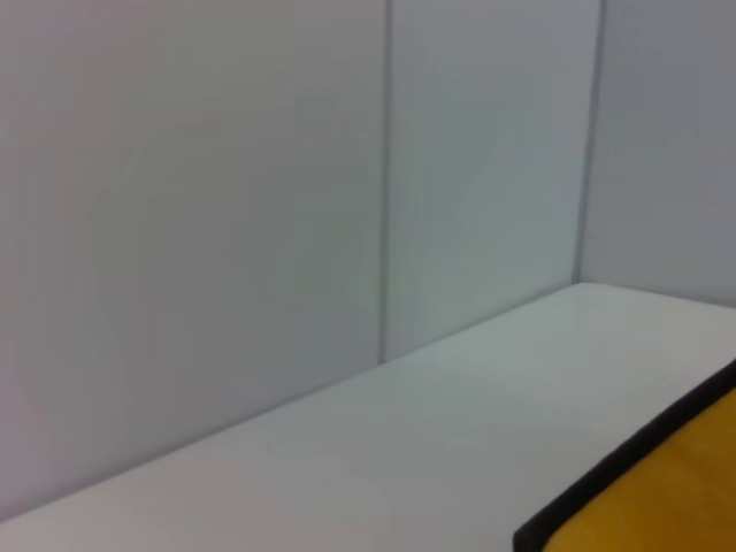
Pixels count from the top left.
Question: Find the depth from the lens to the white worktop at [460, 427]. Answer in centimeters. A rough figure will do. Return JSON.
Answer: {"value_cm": 56}

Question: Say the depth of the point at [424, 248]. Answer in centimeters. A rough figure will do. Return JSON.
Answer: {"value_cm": 66}

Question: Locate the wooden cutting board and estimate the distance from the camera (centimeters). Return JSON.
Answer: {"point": null, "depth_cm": null}

